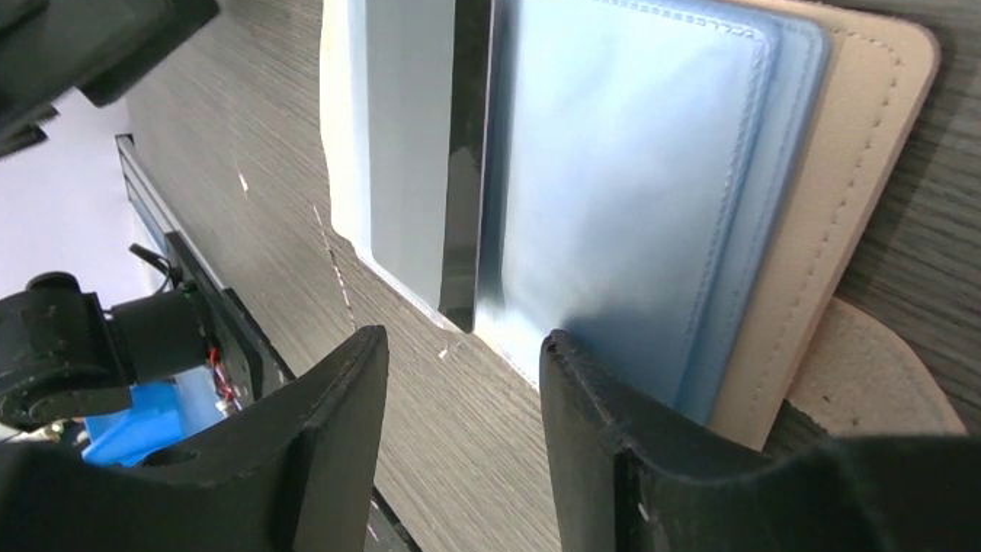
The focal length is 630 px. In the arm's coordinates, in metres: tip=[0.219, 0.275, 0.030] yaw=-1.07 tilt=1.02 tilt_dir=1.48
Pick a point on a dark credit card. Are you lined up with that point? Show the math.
Dark credit card: at (425, 128)
Spot straight below the gripper: (506, 326)
Offset right in the picture ≈ -0.024 m
Offset up in the picture ≈ 0.046 m
Picture right, in the arm's axes = (cos(yaw), sin(yaw)) = (cos(-1.07), sin(-1.07)) = (0.480, -0.877)
Picture up, in the arm's axes = (-sin(yaw), cos(yaw)) = (0.877, 0.480)
Move = offset right × picture right + offset up × picture up = -0.024 × (0.480, -0.877) + 0.046 × (0.877, 0.480) = (0.029, 0.043) m
New position = tip + move = (0.219, 0.275) + (0.029, 0.043) = (0.248, 0.318) m
Length of the move = √(0.029² + 0.043²) = 0.052 m
Lined up (within 0.02 m)? 0.052 ≥ 0.02, so no
